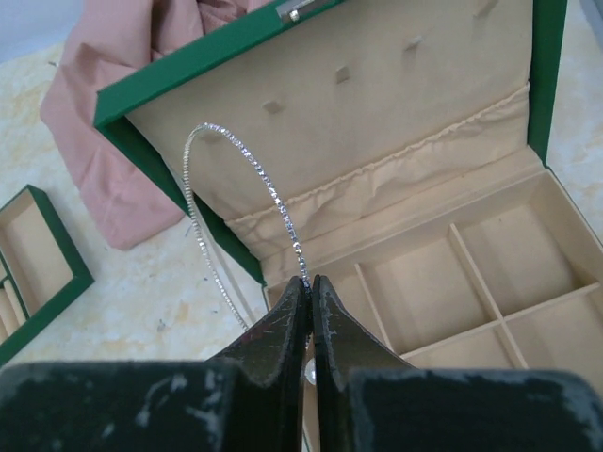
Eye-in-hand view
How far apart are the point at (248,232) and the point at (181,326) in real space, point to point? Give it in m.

0.156 m.

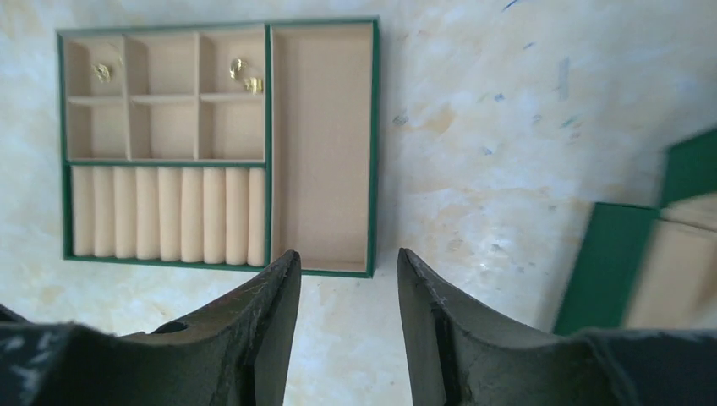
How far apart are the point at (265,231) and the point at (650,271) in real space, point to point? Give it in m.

0.206 m.

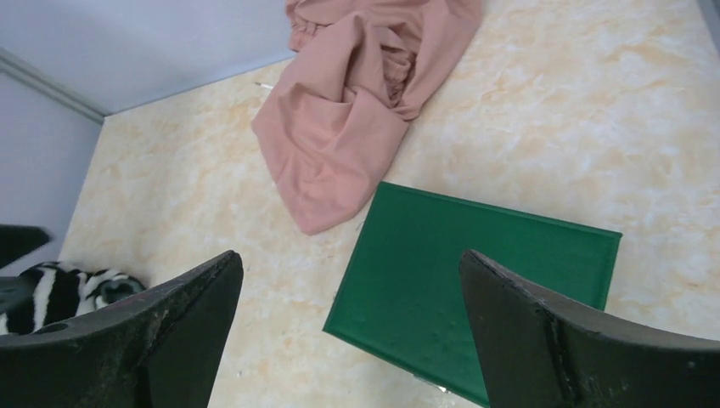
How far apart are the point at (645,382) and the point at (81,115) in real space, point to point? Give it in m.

1.099 m.

